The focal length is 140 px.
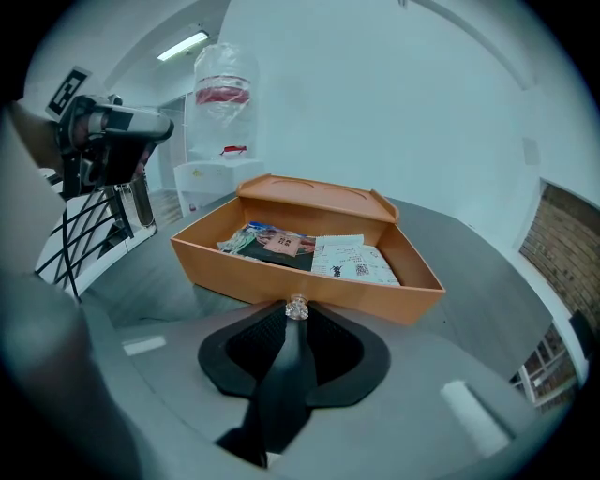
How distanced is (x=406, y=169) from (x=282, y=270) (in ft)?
2.580

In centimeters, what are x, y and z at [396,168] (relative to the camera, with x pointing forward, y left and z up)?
(57.5, -46.8, 31.7)

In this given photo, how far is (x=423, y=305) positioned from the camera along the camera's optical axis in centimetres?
9.9

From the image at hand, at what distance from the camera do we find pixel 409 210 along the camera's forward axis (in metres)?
0.494

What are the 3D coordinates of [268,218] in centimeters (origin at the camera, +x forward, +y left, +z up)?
(21.9, 4.9, 2.3)

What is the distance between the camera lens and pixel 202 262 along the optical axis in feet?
0.371

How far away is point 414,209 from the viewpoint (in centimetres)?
52.1

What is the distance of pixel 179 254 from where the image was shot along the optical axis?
11.5cm

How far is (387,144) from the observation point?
532mm

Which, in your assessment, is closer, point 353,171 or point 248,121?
point 248,121

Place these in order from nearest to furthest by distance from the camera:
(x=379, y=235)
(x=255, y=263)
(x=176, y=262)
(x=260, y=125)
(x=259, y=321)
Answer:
(x=259, y=321)
(x=255, y=263)
(x=176, y=262)
(x=379, y=235)
(x=260, y=125)

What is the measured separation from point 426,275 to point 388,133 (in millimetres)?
696

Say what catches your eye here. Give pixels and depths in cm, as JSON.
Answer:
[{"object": "open orange cardboard box", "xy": [280, 280], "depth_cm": 10.5}]

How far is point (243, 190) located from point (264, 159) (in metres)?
0.580

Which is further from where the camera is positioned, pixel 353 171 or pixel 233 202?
pixel 353 171

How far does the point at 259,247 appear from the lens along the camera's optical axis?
15.8 centimetres

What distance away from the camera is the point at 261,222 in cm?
22.4

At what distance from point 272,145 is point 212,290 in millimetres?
710
